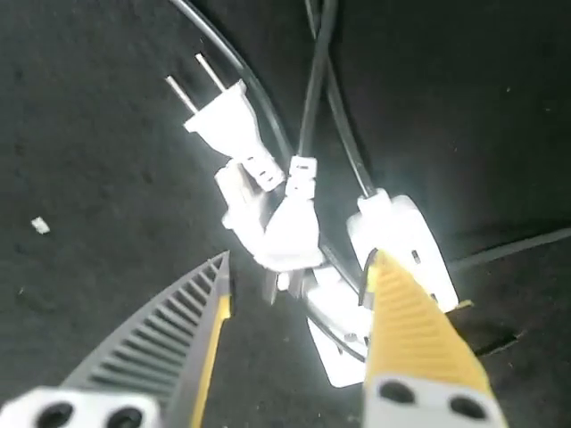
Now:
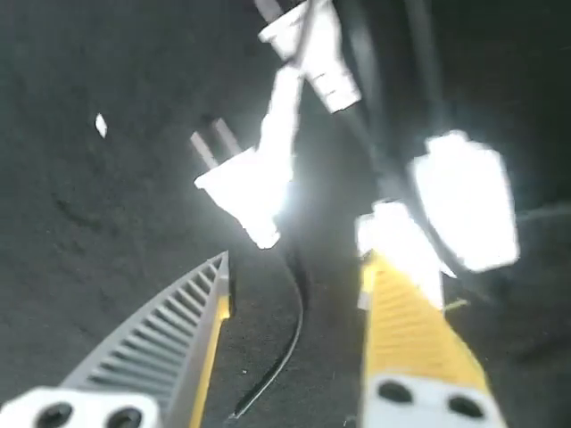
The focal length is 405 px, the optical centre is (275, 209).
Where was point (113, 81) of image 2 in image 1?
[45, 183]
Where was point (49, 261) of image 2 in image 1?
[21, 349]
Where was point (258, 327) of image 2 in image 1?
[226, 389]
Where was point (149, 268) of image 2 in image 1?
hidden
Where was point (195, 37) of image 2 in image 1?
[112, 134]
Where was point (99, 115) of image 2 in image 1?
[39, 215]
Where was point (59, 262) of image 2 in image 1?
[30, 349]
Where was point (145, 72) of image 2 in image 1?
[73, 172]
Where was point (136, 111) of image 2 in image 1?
[72, 207]
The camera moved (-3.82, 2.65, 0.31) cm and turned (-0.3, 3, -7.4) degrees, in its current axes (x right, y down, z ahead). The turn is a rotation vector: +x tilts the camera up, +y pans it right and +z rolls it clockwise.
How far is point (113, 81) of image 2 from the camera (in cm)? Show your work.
In image 1: (45, 183)
Lens distortion: small
Without the rotation = (45, 183) rotated by (0.3, -3, 7.4) degrees = (22, 148)
Disparity in x = 22 - 113 = -91 px
Pixels from centre = 22 - 275 = -253 px
Depth = (focal length · move right - pixels from centre · move ahead) / disparity = (405 · (-3.82) - (-253) · 0.31) / (-91) = (-1547.1 - (-78.43)) / (-91) = -1468.67 / (-91) = 16.1 cm
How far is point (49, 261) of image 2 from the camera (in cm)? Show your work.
In image 1: (21, 349)
Lens distortion: small
Without the rotation = (21, 349) rotated by (0.3, -3, 7.4) degrees = (-26, 315)
Disparity in x = -26 - 49 = -75 px
Pixels from centre = -26 - 275 = -301 px
Depth = (focal length · move right - pixels from centre · move ahead) / disparity = (405 · (-3.82) - (-301) · 0.31) / (-75) = (-1547.1 - (-93.31)) / (-75) = -1453.79 / (-75) = 19.4 cm
